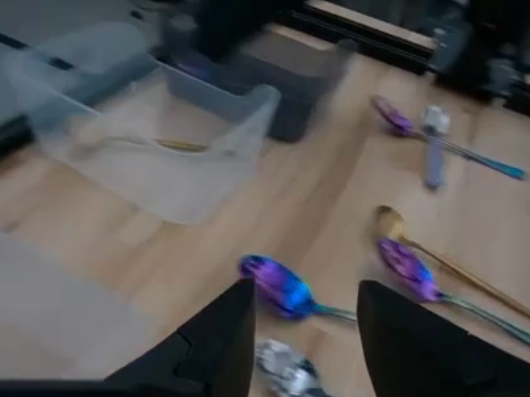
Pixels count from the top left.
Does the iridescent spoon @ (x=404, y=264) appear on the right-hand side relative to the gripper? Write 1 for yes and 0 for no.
1

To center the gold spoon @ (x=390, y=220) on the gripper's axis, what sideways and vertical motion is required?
Right 9 cm, down 7 cm.

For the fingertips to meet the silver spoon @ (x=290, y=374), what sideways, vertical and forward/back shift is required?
Left 0 cm, down 12 cm, forward 12 cm.

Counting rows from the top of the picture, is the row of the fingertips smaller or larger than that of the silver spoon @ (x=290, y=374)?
Smaller.

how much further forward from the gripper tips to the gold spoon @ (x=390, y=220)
27 cm.

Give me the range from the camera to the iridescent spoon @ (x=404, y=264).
34 cm.

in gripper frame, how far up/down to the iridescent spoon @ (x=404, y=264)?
Down 9 cm.

